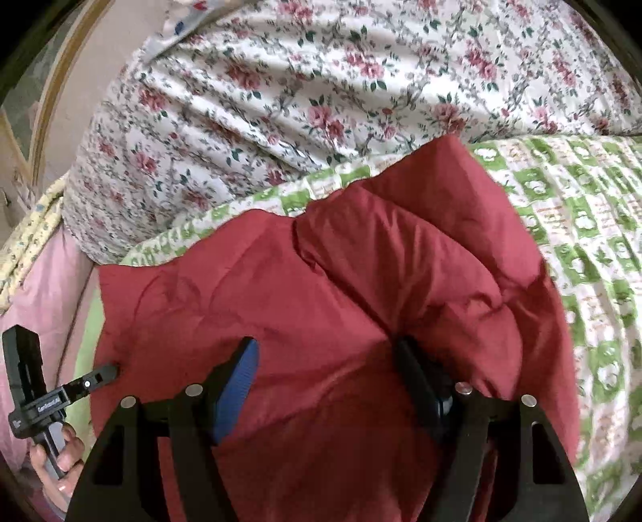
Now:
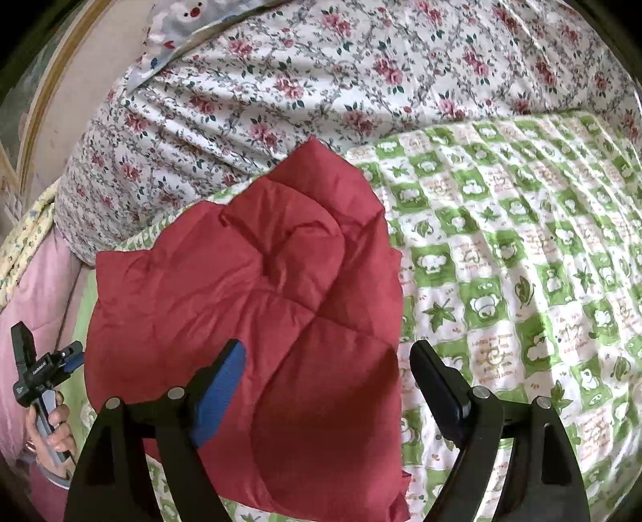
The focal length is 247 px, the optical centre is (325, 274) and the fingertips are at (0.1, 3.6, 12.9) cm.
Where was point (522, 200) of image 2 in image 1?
[625, 241]
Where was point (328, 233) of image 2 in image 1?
[487, 303]
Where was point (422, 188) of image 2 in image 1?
[537, 216]
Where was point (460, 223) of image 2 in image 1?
[579, 267]
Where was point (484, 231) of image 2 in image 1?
[604, 280]
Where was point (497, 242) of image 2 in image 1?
[615, 295]
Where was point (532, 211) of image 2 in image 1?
[634, 256]
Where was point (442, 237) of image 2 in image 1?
[568, 285]
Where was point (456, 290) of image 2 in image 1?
[585, 357]
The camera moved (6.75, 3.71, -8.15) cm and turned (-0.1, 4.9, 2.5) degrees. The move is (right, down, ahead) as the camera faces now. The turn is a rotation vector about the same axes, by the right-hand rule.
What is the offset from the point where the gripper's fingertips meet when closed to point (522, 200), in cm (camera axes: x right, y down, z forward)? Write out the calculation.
In image 1: (625, 241)
Lens distortion: too large to triangulate
Depth ≈ 20.0 cm
Right of the camera ≈ 21.8 cm
Down from the camera ≈ -8.2 cm
Offset = (right, down, depth) - fingertips = (21.8, -8.2, 20.0) - (0.1, 3.6, 12.9) = (21.7, -11.8, 7.1) cm
Between the fingers? no
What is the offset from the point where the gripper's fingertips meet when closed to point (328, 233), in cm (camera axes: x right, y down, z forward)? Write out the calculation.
In image 1: (487, 303)
Lens distortion: too large to triangulate
Depth ≈ 17.5 cm
Right of the camera = (x - centre x) · depth / focal length = (328 - 325) · 17.5 / 247 = 0.2 cm
Down from the camera = (y - centre y) · depth / focal length = (233 - 274) · 17.5 / 247 = -2.9 cm
Offset = (right, down, depth) - fingertips = (0.2, -2.9, 17.5) - (0.1, 3.6, 12.9) = (0.1, -6.5, 4.6) cm
Between the fingers? no
